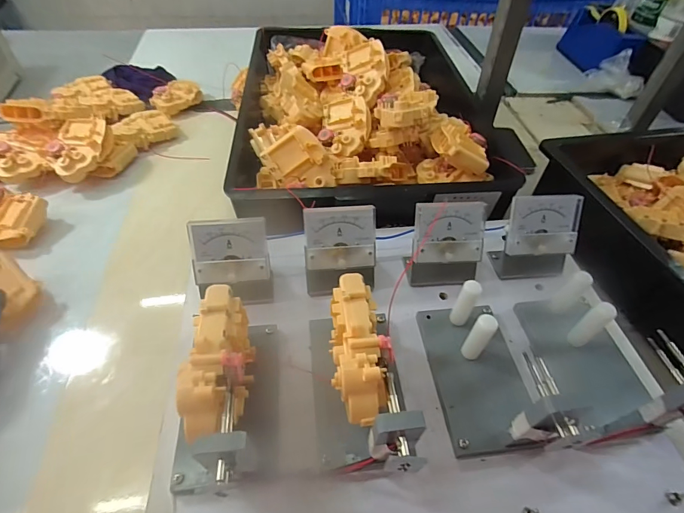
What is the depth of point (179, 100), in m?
0.68
